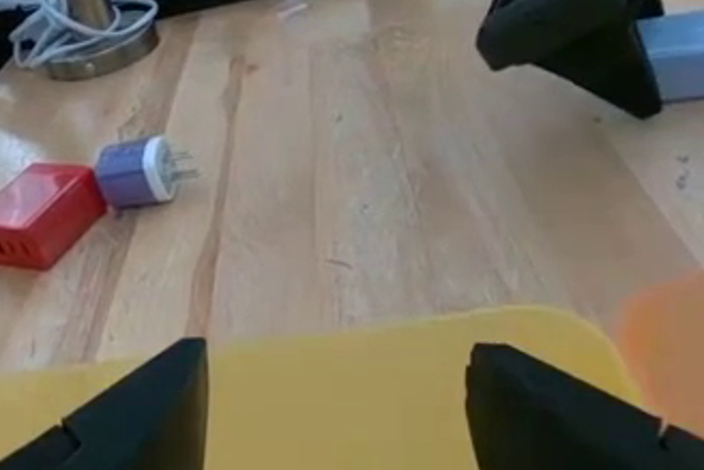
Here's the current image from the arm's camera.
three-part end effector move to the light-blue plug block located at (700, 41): right 7.5 inches, up 1.3 inches, forward 9.4 inches
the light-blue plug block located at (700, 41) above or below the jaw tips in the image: above
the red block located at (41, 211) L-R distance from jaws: left 4.8 inches
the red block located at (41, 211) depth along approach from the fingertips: 8.8 inches
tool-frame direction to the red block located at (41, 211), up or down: down
